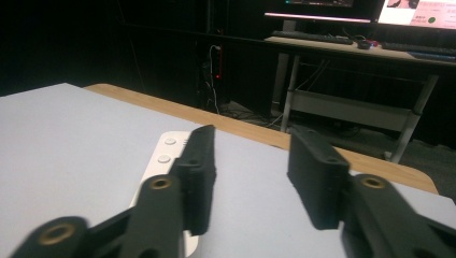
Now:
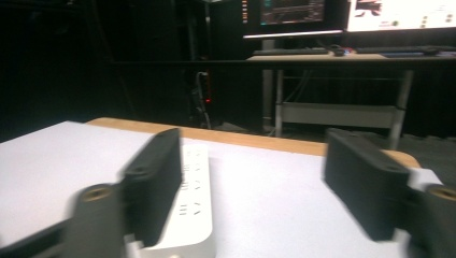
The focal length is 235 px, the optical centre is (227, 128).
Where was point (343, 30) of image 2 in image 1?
[372, 20]
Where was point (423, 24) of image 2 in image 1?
out of view
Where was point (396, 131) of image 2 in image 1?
[407, 136]
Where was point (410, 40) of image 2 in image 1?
[443, 40]
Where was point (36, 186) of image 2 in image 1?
[20, 154]
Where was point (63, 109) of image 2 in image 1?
[68, 67]
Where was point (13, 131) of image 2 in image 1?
[14, 84]
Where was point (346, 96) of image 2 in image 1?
[362, 91]
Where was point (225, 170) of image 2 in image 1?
[223, 164]
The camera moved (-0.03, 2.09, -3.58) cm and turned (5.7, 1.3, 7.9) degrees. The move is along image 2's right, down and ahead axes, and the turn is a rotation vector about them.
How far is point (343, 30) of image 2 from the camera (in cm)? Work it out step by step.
Same point in image 1: (372, 20)
Lens distortion: small
With the camera's turn undone = (372, 20) rotated by (-5.7, -1.3, -7.9) degrees = (345, 31)
Shift in x = 345 - 343 = 2 px, too small to triangulate
Estimated depth ≈ 147.3 cm
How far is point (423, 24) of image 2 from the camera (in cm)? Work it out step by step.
Same point in image 1: out of view, so can't triangulate
Estimated depth ≈ 137.3 cm
